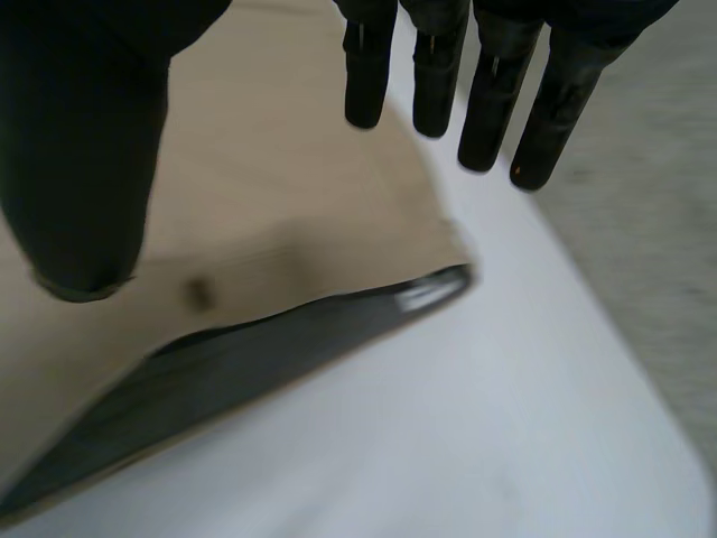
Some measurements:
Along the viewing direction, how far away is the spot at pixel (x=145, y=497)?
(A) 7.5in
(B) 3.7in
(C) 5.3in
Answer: (A)
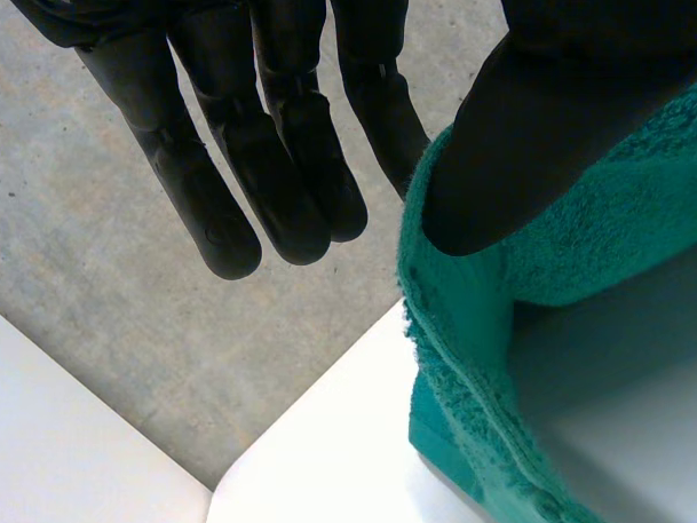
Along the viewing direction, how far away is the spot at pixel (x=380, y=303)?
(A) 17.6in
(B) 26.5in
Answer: (B)
